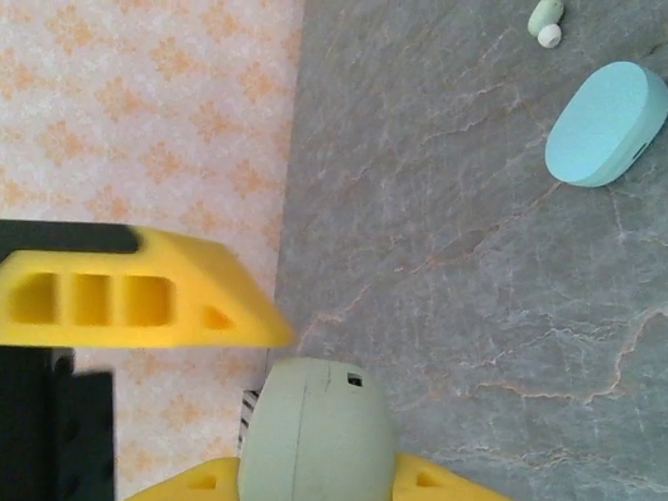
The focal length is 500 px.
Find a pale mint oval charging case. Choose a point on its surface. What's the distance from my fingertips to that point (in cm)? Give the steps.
Where the fingertips would meet: at (324, 484), depth ~ 9.3 cm
Pale mint oval charging case: at (608, 125), depth ~ 23.1 cm
Ahead = object depth - fingertip depth = 23.1 - 9.3 = 13.8 cm
Right of the fingertips ~ 13.5 cm
Down from the fingertips ~ -11.7 cm
Distance = sqrt(ahead**2 + right**2 + down**2) = sqrt(13.8**2 + 13.5**2 + (-11.7)**2) = 22.6 cm
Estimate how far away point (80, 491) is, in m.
0.15
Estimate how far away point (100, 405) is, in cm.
15.3
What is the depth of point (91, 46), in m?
0.64
